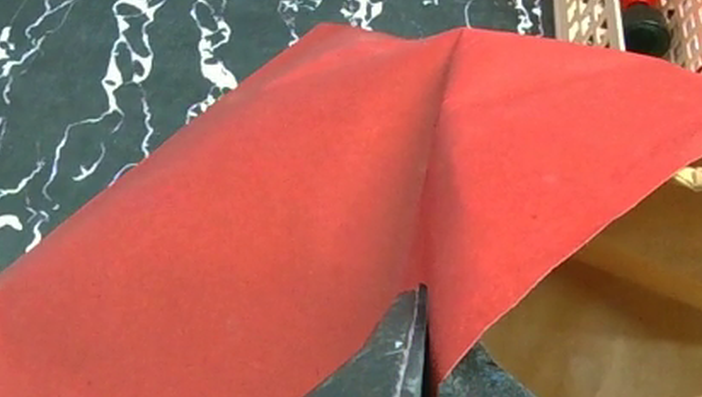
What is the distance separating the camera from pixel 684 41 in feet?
1.643

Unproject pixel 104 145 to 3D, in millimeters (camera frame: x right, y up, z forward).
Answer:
(-138, 30, 442)

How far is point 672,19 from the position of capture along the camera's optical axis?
528 millimetres

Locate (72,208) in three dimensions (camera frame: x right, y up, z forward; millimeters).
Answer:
(-148, -6, 418)

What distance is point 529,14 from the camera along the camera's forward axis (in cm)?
55.1

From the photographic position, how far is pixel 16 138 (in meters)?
0.436

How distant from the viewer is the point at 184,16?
1.650ft

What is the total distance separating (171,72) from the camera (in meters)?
0.476

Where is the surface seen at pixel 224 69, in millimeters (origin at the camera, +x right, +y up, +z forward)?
(-78, 82, 483)

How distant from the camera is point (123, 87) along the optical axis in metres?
0.465

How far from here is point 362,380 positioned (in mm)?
99

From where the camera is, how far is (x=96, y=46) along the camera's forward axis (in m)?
0.479
